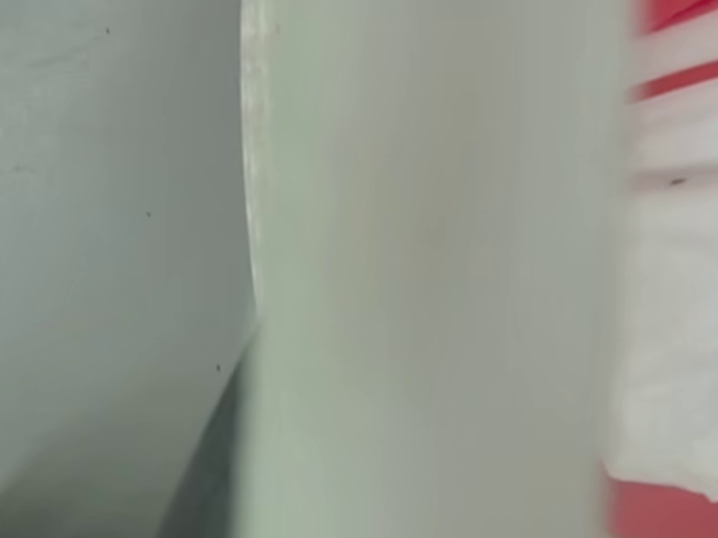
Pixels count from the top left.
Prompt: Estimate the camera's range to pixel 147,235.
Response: About 384 mm

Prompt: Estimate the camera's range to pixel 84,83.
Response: About 356 mm

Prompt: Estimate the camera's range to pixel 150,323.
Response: About 390 mm

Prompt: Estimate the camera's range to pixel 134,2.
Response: About 350 mm

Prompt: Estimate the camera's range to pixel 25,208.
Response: About 369 mm

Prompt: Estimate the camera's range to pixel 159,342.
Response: About 396 mm

